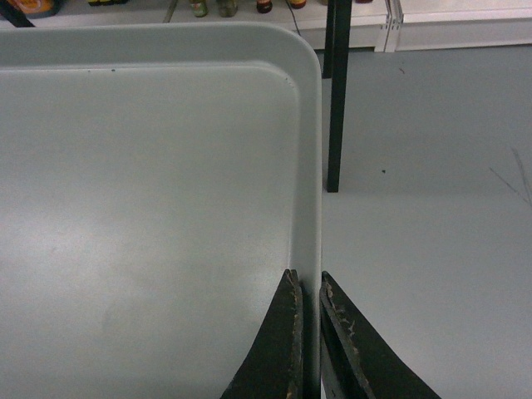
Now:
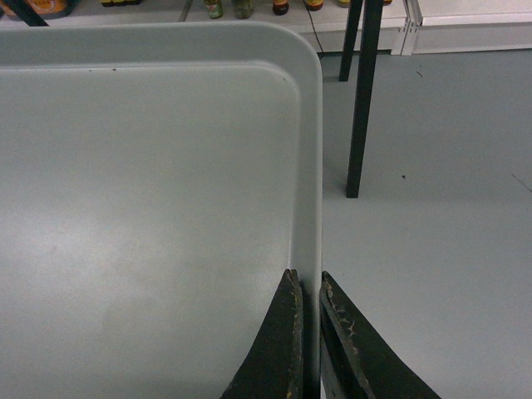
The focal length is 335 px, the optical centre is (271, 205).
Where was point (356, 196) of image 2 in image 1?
[336, 190]
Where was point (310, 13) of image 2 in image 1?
[292, 11]
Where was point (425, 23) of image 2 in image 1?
[406, 20]
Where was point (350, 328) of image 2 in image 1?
on the gripper
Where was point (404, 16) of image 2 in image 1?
[385, 13]
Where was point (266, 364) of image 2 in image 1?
on the gripper
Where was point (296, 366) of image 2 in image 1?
on the gripper
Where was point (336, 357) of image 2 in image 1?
on the gripper
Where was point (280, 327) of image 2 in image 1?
on the gripper
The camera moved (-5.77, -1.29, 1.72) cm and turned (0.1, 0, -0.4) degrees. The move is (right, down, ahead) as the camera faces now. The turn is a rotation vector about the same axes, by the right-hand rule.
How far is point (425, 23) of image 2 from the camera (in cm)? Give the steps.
Same point in image 1: (406, 20)
Lens distortion: small
With the camera's turn undone = (406, 20) rotated by (-0.1, 0, 0.4) degrees = (407, 22)
Shift in x = 407 - 425 = -18 px
Pixels from centre = 407 - 271 = 136 px
Depth = (focal length * move right - pixels from centre * move ahead) / shift = (335 * (-5.77) - 136 * 1.72) / (-18) = (-1932.95 - 233.92) / (-18) = -2166.87 / (-18) = 120.4 cm
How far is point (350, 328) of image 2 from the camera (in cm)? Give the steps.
Same point in image 1: it moves with the camera, so can't triangulate
Depth ≈ 7.3 cm
